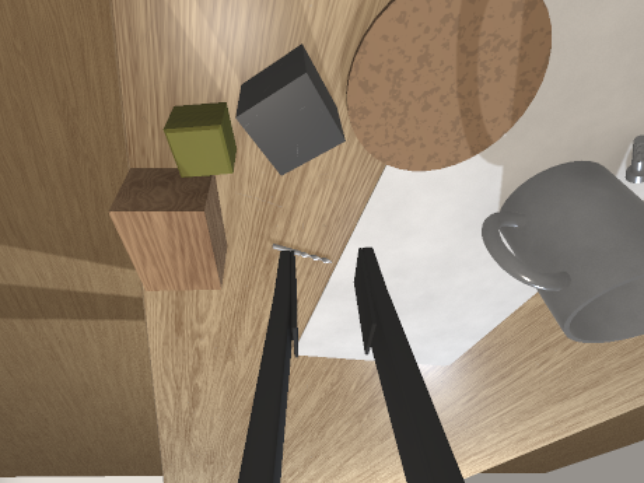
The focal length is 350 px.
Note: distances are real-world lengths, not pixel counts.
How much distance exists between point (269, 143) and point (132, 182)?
0.304 ft

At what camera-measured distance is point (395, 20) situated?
0.165 m

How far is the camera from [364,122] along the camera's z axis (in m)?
0.200

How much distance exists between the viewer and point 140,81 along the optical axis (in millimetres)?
178

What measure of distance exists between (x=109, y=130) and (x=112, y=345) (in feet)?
3.980

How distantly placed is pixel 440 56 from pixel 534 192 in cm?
11.6

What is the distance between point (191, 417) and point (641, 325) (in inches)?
20.87

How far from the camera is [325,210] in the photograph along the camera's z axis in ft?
0.821

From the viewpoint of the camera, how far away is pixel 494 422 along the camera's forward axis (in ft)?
2.088

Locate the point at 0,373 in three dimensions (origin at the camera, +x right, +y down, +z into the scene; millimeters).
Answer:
(-1724, 702, 1818)

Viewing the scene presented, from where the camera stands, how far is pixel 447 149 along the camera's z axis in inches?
8.55

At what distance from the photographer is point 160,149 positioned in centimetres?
20.5

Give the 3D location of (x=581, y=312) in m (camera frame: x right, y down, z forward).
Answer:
(0.171, 0.047, 0.241)

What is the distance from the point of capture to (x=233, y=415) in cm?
51.9
